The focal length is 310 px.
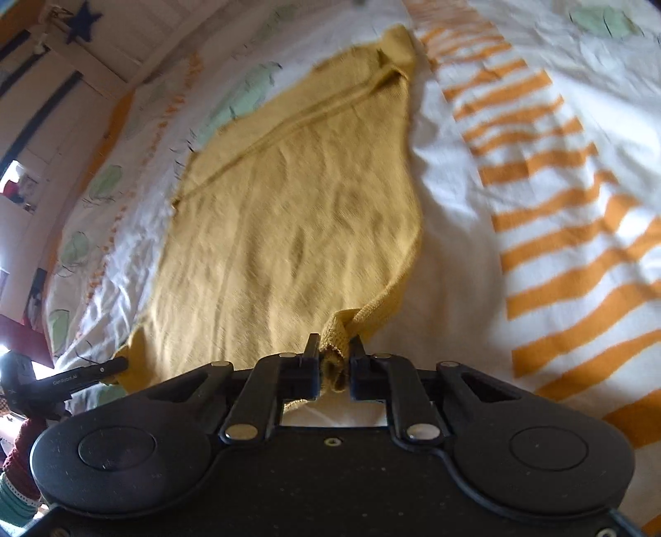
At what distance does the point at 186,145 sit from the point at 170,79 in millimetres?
764

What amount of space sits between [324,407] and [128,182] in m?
0.958

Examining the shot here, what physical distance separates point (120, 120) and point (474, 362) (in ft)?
4.974

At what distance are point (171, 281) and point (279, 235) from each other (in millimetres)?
188

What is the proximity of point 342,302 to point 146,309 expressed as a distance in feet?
1.033

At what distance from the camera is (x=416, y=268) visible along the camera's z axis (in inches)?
6.84

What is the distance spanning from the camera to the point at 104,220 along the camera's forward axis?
0.711m

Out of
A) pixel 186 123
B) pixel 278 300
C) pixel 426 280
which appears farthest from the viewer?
pixel 186 123

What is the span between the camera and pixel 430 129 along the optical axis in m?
0.227

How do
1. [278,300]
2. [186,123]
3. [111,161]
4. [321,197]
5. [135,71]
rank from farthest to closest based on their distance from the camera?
[135,71], [111,161], [186,123], [321,197], [278,300]

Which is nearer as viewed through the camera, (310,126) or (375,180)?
(375,180)

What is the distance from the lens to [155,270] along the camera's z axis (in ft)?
1.320

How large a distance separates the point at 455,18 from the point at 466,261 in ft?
1.163

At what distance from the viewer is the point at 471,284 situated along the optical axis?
0.156m

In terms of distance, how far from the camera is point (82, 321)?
52.4 cm

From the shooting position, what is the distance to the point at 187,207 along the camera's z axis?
16.75 inches

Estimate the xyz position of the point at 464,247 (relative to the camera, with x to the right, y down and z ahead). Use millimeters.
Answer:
(75, -13, 166)

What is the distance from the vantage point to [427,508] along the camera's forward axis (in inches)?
1.45

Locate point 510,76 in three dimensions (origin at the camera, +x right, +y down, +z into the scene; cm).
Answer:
(15.5, -17.2, 20.0)

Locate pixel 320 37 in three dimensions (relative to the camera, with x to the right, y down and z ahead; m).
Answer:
(-0.027, -0.442, 0.463)

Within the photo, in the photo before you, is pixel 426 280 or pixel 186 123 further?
pixel 186 123

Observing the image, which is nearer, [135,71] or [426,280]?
[426,280]

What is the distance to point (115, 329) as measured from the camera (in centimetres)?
40.4
